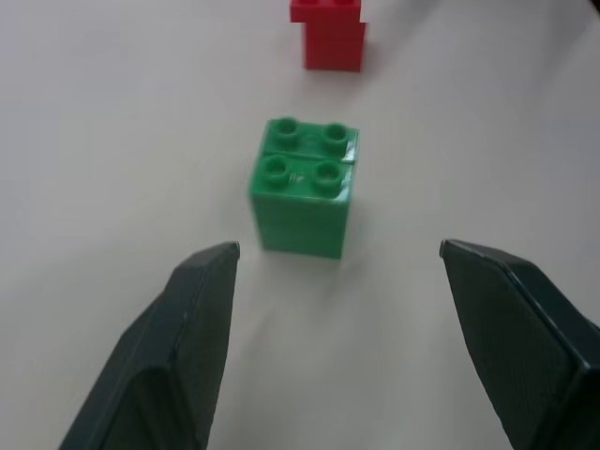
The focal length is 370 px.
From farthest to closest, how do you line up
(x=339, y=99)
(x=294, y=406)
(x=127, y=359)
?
(x=339, y=99), (x=294, y=406), (x=127, y=359)

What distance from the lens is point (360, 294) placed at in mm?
129

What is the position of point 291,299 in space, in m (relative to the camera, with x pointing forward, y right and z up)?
(0.132, -0.003, -0.026)

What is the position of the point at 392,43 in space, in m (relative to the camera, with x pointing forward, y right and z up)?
(0.203, 0.051, 0.101)

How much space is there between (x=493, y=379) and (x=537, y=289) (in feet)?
0.07

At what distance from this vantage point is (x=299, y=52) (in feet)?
0.68

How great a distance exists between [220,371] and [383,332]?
2.37 inches

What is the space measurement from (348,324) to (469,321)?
47 millimetres

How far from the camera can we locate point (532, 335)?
64mm

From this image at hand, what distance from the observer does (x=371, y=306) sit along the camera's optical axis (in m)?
0.13

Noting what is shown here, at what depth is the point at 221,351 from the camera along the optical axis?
0.08m

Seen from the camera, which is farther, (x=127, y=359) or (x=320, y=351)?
(x=320, y=351)

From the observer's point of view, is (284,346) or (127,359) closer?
(127,359)

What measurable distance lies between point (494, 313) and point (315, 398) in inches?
2.37

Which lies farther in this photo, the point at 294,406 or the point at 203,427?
the point at 294,406

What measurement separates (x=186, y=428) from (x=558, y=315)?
66mm

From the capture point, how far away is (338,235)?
0.13 m

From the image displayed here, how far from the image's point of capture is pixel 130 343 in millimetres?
61

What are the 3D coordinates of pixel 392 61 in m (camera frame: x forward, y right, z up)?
(0.195, 0.049, 0.088)

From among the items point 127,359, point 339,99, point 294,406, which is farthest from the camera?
point 339,99

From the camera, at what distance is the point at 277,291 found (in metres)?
0.13

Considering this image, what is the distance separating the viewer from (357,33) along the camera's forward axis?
0.586ft
